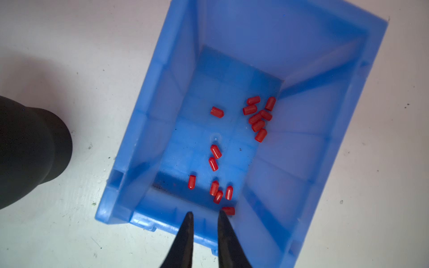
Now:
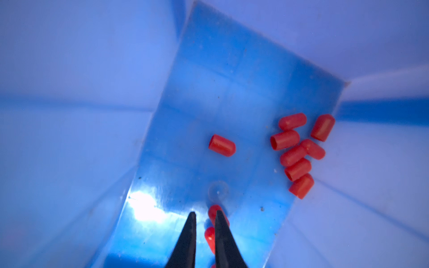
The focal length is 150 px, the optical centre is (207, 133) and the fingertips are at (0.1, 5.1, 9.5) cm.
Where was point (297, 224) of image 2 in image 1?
[260, 156]
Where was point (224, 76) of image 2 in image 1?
[217, 79]
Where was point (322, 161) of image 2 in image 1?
[271, 121]
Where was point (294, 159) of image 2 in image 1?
[255, 119]
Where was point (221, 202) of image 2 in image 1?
[217, 144]
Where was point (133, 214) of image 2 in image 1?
[171, 148]
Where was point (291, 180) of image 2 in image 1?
[255, 132]
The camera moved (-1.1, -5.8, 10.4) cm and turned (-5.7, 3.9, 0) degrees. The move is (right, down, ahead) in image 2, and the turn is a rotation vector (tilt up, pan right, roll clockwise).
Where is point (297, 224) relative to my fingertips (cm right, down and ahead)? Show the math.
Match in image 1: (260, 156)
Lens distortion: small
Corrected for the turn = (260, 156) rotated by (5.7, -3.9, 0) degrees = (248, 141)
Shift in y = 141 - 224 = -83 px
Pixels from centre = 141 - 133 = 8 px
Depth = (focal length × move down - pixels from centre × move ahead) / shift = (150 × (-5.8) - 8 × 10.4) / (-83) = (-870 - 83.2) / (-83) = -953.2 / (-83) = 11.5 cm
Right of the camera ≈ 6.9 cm
Down from the camera ≈ 6.5 cm
Offset = (right, down, depth) - fingertips = (6.9, 6.5, 11.5) - (0.1, 5.1, 9.5) = (6.8, 1.4, 2.0) cm
Between the fingers? no
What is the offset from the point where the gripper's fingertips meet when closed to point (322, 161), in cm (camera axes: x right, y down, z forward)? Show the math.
Match in image 1: (271, 121)
Lens distortion: small
Corrected for the turn = (271, 121) rotated by (5.7, -3.9, 0) degrees = (260, 106)
Shift in x = 260 - 322 = -62 px
Pixels from centre = 260 - 207 = 53 px
Depth = (focal length × move right - pixels from centre × move ahead) / shift = (150 × (-1.1) - 53 × 10.4) / (-62) = (-165 - 551.2) / (-62) = -716.2 / (-62) = 11.6 cm
Right of the camera ≈ 9.0 cm
Down from the camera ≈ 2.0 cm
Offset = (right, down, depth) - fingertips = (9.0, 2.0, 11.6) - (0.1, 5.1, 9.5) = (8.9, -3.1, 2.1) cm
Between the fingers? no
